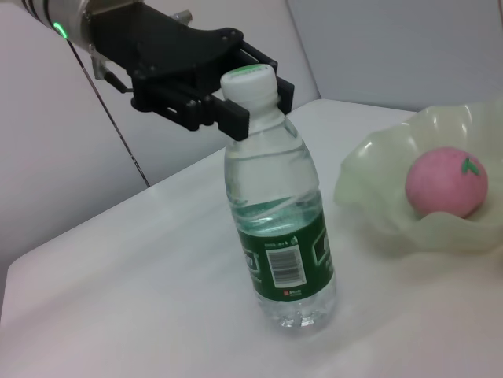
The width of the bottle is 0.060 meters.
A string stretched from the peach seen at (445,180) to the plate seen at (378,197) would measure 0.079 meters.
